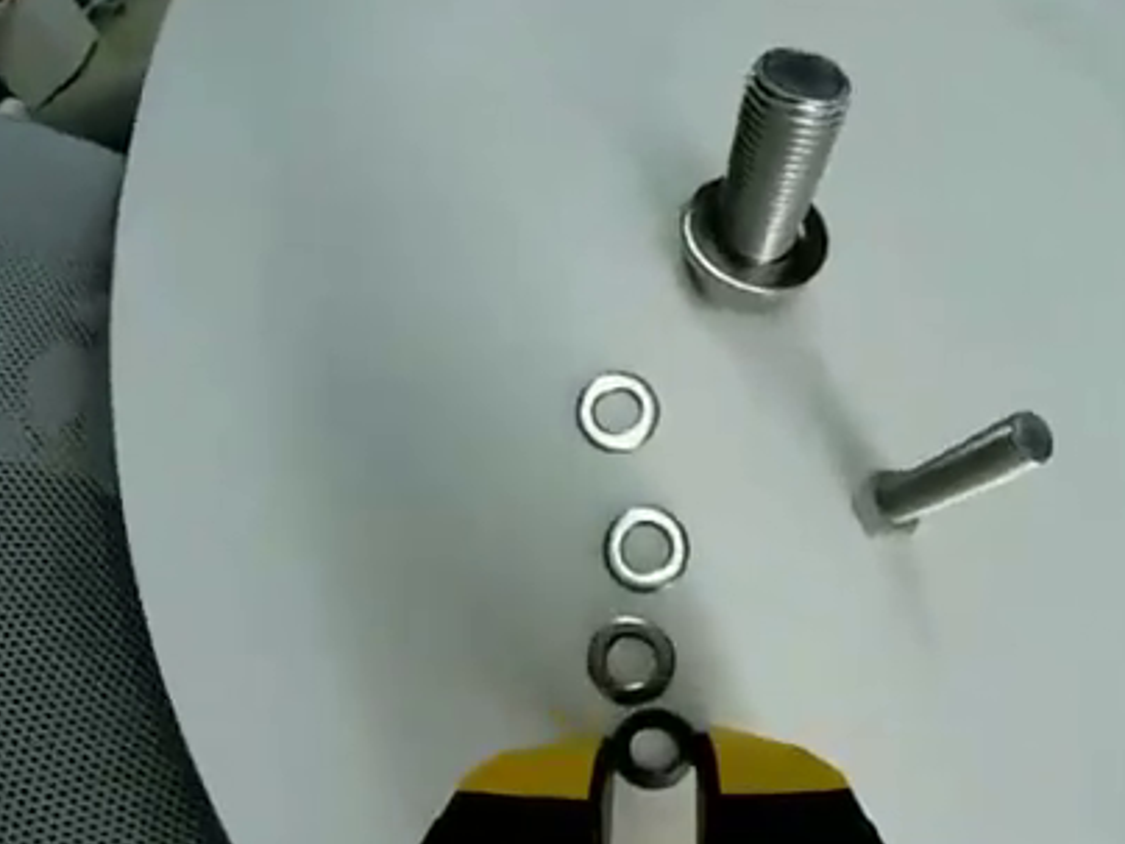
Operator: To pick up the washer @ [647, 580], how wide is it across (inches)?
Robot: About 0.7 in.
